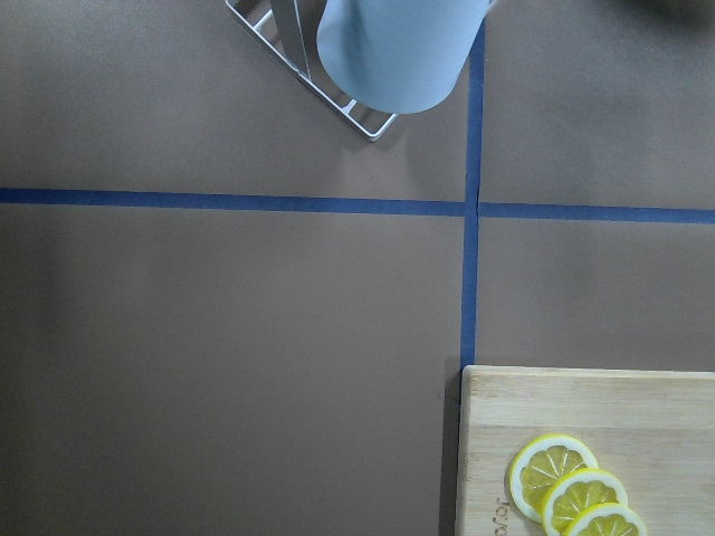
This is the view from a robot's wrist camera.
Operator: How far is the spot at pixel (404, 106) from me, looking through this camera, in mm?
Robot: 252 mm
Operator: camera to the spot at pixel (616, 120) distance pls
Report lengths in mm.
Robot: 353 mm
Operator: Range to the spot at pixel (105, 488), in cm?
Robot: 34.5 cm
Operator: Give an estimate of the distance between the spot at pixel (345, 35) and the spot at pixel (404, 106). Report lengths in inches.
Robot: 1.7 in
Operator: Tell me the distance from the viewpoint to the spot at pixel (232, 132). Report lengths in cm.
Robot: 34.4 cm
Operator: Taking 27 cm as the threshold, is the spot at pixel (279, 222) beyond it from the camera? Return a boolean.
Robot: true
